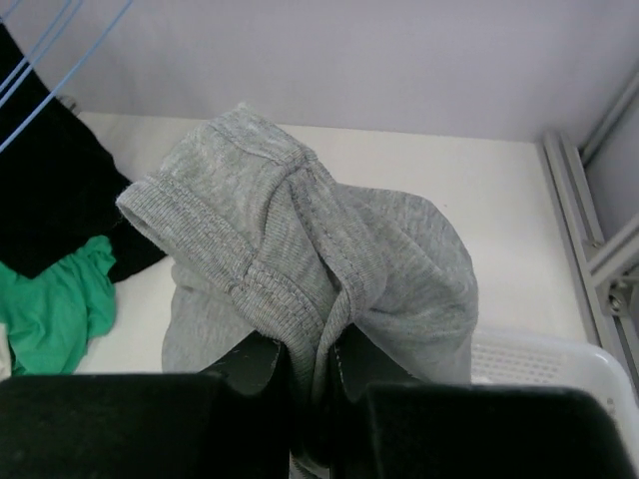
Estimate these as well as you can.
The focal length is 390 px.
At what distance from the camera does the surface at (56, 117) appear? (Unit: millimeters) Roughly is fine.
592mm.

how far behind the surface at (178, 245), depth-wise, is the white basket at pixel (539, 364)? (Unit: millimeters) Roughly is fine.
347mm.

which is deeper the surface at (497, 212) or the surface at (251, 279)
The surface at (497, 212).

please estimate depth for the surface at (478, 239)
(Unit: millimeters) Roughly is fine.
632mm.

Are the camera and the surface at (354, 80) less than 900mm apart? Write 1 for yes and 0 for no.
1

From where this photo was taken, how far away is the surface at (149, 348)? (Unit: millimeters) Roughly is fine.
556mm.

